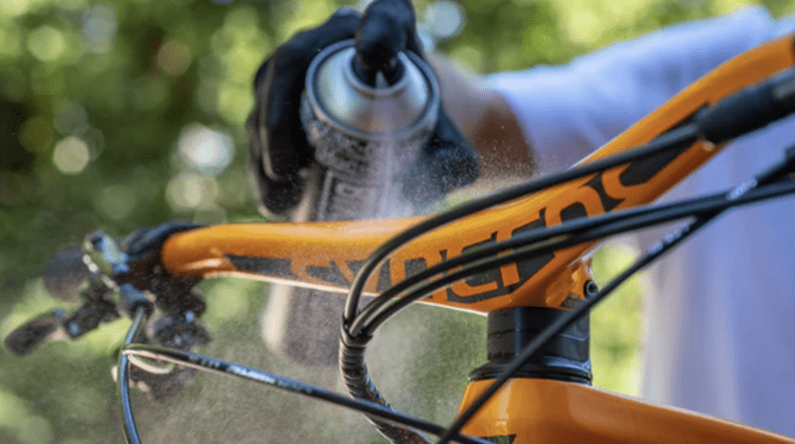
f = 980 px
How much is the width of the aerosol spray can at (x=351, y=174)? I need it in cm. Just the number.
Answer:
5.7
